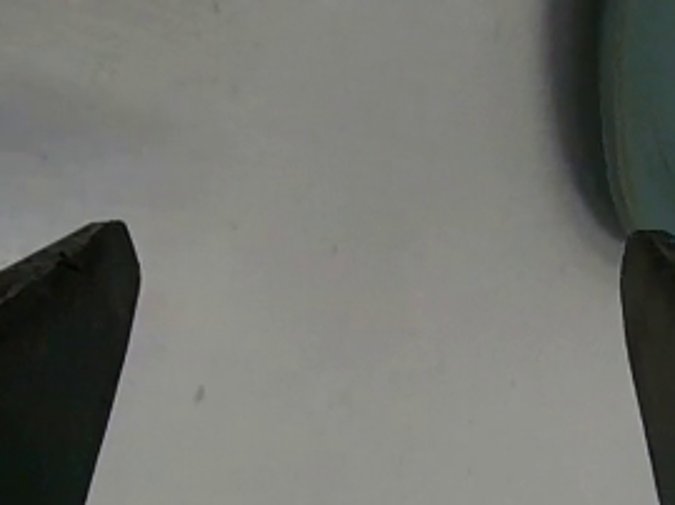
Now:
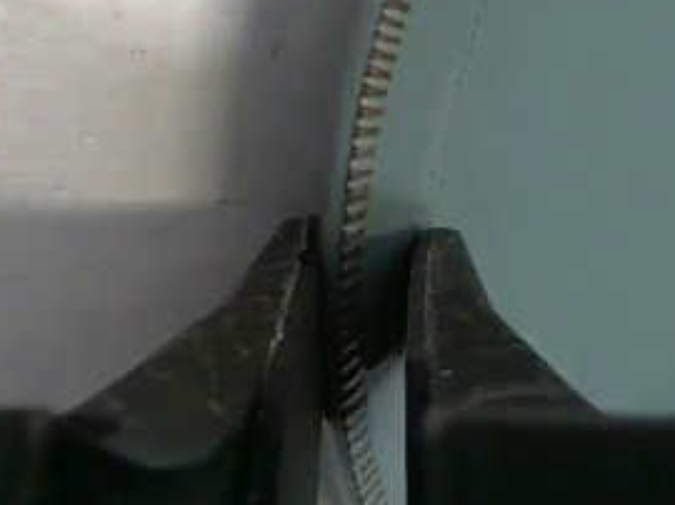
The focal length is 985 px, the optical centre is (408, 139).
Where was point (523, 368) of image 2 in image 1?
on the gripper
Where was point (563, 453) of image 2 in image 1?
on the gripper
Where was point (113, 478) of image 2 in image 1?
on the gripper
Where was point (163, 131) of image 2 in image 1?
out of view
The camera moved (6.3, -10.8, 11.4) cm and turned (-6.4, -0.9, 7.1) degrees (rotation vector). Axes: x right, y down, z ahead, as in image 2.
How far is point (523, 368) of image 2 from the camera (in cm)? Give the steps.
Match in image 1: it moves with the camera, so can't triangulate
Depth by eye ~ 8.9 cm
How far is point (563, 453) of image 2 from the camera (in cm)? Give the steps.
Match in image 1: it moves with the camera, so can't triangulate
Depth by eye ~ 3.3 cm
